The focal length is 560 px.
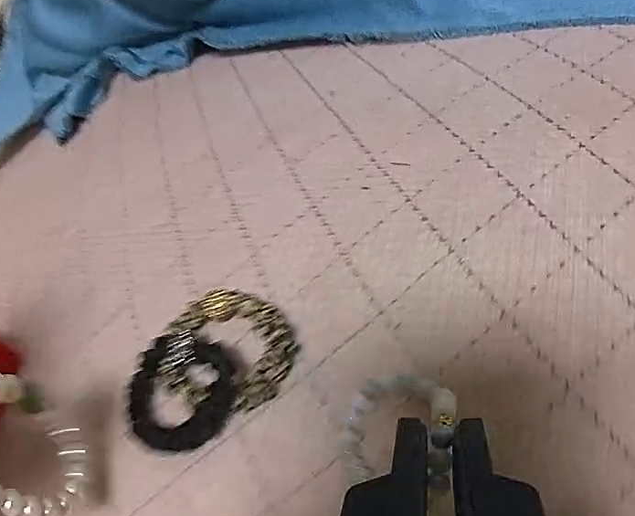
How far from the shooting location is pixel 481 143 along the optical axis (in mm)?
226

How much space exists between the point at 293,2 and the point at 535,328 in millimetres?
306

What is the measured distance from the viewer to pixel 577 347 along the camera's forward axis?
0.15m

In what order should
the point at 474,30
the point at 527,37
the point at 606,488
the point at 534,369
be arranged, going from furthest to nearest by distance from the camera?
1. the point at 474,30
2. the point at 527,37
3. the point at 534,369
4. the point at 606,488

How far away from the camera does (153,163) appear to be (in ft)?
1.16

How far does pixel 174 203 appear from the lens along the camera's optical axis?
308 mm

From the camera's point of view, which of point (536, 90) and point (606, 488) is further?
point (536, 90)

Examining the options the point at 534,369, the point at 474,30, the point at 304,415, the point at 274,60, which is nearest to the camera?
the point at 534,369

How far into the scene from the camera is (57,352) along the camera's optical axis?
280mm

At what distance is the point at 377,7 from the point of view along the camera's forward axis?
33.2 cm

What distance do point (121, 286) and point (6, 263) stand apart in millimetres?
166

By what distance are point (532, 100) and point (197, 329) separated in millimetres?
175

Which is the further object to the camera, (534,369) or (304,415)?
(304,415)

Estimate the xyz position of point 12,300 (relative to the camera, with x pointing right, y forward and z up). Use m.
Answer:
(-0.212, 0.345, -0.025)

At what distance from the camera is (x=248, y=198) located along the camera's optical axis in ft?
0.91

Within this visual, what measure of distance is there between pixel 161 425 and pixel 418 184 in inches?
5.63

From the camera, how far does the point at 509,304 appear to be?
0.18 meters

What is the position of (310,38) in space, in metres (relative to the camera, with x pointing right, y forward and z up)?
(-0.009, 0.357, 0.146)

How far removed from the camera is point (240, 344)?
22.0 centimetres

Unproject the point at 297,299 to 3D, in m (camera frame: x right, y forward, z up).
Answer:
(-0.008, 0.221, -0.016)

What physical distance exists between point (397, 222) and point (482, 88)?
8.5 cm

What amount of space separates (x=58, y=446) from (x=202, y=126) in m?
0.21

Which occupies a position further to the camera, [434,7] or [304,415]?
[434,7]
